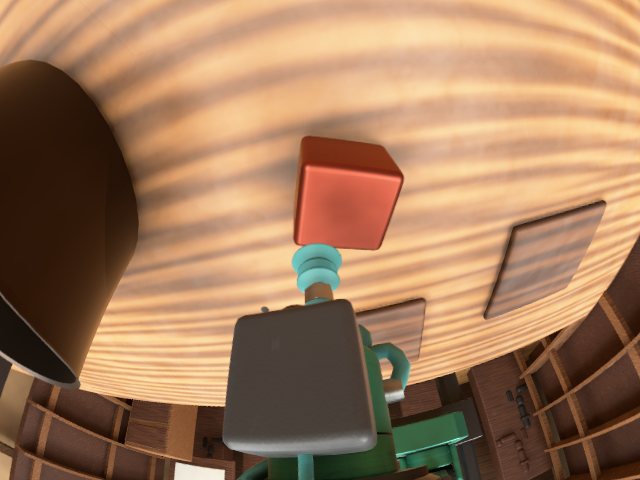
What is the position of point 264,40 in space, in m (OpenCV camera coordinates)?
(-0.033, -0.120, 0.133)

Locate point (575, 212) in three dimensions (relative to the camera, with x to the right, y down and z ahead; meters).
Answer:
(0.300, -0.032, 0.222)

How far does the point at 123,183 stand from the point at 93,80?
85 millimetres

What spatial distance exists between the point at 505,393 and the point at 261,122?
3.855 meters

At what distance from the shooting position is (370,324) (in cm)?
31.2

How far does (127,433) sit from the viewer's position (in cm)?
198.3

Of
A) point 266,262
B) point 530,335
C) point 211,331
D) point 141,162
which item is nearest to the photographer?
point 141,162

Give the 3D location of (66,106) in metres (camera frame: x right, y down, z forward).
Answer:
(-0.166, -0.087, 0.109)

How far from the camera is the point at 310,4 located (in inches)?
4.70

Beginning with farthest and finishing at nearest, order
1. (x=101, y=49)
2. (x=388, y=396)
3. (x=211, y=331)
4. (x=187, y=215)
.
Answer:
(x=211, y=331)
(x=187, y=215)
(x=101, y=49)
(x=388, y=396)

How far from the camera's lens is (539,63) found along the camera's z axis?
134 mm

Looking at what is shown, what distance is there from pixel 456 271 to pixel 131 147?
0.334 metres

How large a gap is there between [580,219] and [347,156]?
12.24 inches

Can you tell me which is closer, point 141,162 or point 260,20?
point 260,20

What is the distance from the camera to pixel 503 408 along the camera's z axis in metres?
2.362

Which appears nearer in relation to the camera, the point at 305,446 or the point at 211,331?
the point at 305,446

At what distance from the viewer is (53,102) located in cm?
9.9

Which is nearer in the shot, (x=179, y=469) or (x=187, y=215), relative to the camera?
(x=187, y=215)

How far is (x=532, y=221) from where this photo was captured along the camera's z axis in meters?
0.234

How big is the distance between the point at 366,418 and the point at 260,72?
178mm

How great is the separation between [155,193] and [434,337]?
408 mm

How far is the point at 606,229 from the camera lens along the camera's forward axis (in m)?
0.260

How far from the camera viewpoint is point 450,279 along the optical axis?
0.945 ft
